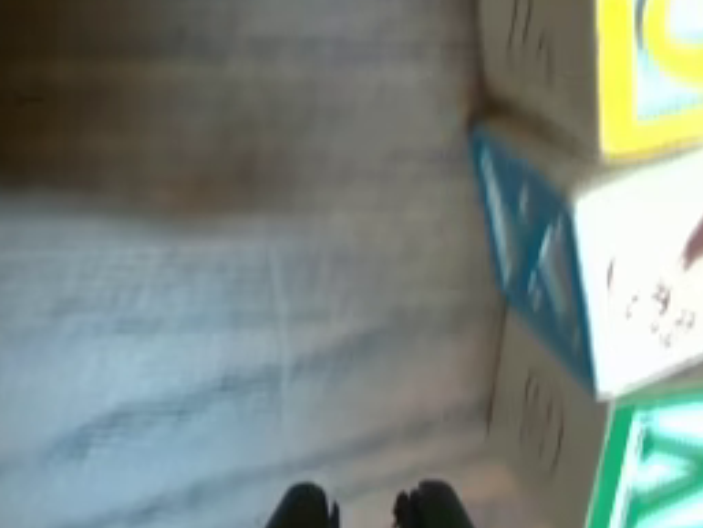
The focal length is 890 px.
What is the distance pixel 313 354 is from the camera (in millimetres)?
135

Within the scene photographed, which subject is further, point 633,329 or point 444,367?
point 444,367

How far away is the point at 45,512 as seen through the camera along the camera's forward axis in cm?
13.4

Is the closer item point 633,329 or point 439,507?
point 439,507

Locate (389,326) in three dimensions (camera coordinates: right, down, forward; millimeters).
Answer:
(6, 9, 137)

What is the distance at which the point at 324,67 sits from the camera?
0.116 metres

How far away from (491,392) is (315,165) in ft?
0.170

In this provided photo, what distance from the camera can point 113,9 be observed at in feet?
0.345

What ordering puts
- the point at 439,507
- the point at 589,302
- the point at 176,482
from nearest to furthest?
1. the point at 439,507
2. the point at 589,302
3. the point at 176,482

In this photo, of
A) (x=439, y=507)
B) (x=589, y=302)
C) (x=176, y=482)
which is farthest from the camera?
(x=176, y=482)

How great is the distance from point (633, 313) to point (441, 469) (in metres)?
0.056

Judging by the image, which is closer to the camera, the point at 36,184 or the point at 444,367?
the point at 36,184

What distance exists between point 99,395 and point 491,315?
0.060m

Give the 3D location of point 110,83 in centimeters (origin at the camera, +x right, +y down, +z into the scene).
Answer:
(-3.0, -2.2, 10.9)

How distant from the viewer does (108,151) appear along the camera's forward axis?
0.369ft

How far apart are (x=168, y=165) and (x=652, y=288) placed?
63 millimetres

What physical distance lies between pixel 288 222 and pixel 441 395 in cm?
4.2

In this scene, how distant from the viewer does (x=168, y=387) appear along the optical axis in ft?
0.427

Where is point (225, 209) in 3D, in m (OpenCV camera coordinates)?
(-0.017, -0.008, 0.121)

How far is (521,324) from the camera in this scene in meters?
0.134

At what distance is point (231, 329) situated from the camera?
5.07 inches

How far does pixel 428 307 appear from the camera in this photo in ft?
0.449

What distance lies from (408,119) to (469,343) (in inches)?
1.57
